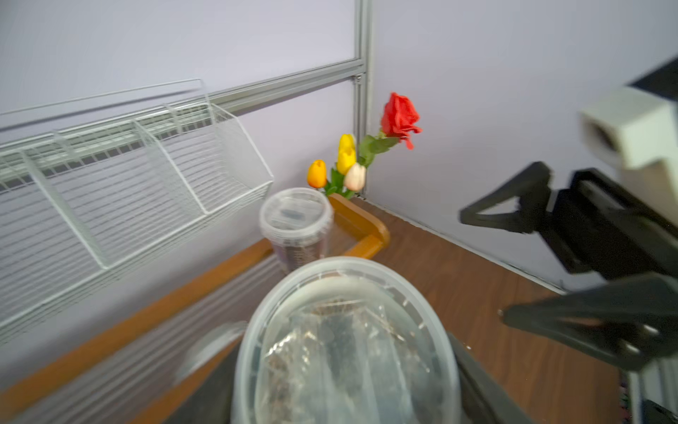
What distance is the point at x=499, y=373 from the camera at?
431 mm.

What distance is the point at x=68, y=132 from the camera at?
295 mm.

What distance is the point at x=122, y=360 from the camera at?
192 mm.

What distance is the point at x=299, y=129 from the camera at?
605 mm.

What distance is the point at x=116, y=63 from the camera at?
325 mm.

What distance is the point at x=296, y=122 from the camera at?
589 mm.

